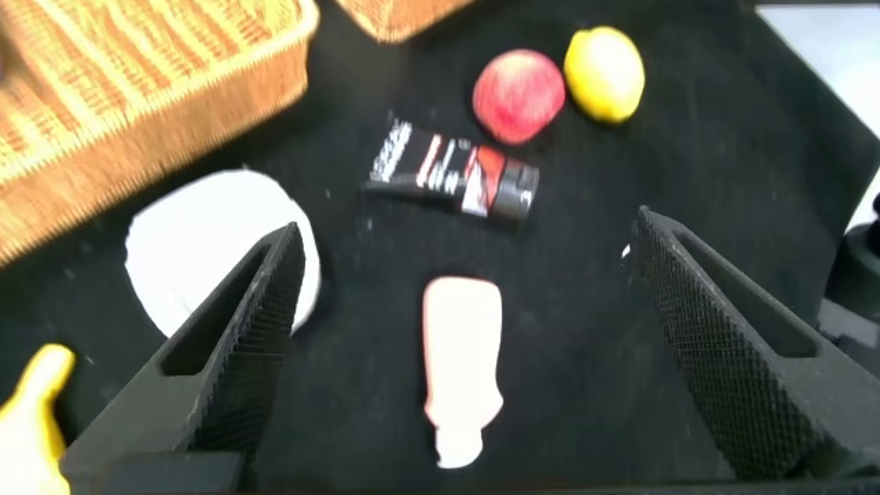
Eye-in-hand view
- What gripper opening do I need for the pink bottle? Report lengths in cm. Tell me briefly.
- Somewhere near 4.7 cm.
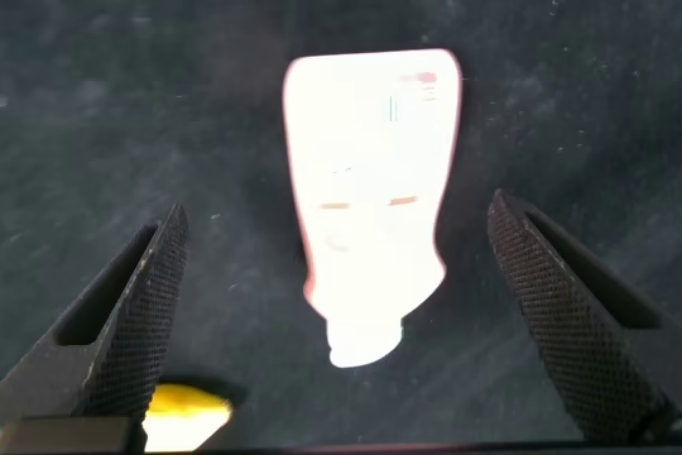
- What gripper opening do I need for the pale pink bottle? Report lengths in cm. Tell me briefly.
- Somewhere near 5.0 cm.
